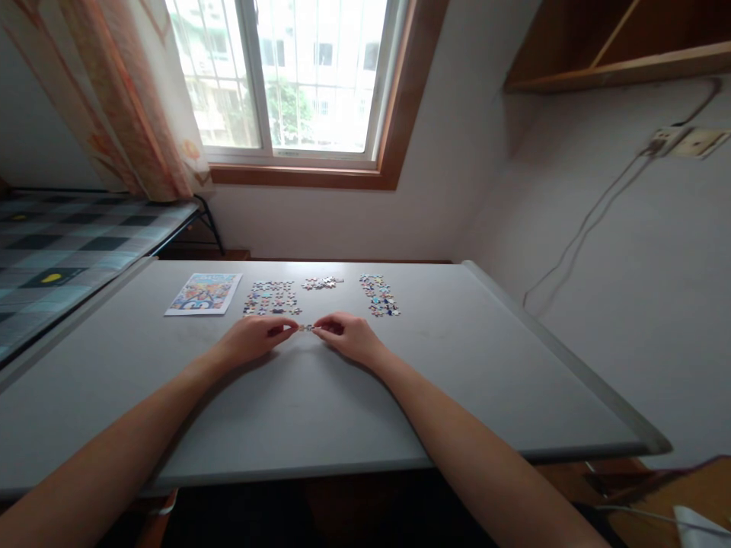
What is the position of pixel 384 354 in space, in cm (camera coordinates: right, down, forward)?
(2.4, 14.5, 32.9)

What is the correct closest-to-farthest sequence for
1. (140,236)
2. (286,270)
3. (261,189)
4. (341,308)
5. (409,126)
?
1. (341,308)
2. (286,270)
3. (140,236)
4. (409,126)
5. (261,189)

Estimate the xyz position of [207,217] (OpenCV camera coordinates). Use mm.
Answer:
(-774, -364, 1102)

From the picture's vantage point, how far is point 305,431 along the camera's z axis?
272 mm

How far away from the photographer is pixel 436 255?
157.7cm

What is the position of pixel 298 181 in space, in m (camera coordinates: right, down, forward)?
(-0.333, -0.603, 1.164)

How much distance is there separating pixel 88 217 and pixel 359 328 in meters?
1.188

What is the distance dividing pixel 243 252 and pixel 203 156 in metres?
0.653

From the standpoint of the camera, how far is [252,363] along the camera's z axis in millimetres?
338

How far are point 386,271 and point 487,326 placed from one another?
25.6cm

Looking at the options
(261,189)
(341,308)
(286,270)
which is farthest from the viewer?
(261,189)

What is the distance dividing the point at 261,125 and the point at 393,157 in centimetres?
59.7

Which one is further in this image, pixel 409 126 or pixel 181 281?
pixel 409 126

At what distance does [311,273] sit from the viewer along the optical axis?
55.5 cm

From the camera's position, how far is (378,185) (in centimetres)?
122.9

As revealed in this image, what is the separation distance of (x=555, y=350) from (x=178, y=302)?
0.684 metres

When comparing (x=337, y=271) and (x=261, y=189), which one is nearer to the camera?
(x=337, y=271)

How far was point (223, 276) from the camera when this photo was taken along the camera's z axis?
19.95 inches

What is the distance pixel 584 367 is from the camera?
0.420 metres

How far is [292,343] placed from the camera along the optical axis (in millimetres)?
378

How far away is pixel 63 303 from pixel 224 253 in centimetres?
88.5

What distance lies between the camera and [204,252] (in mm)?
1194
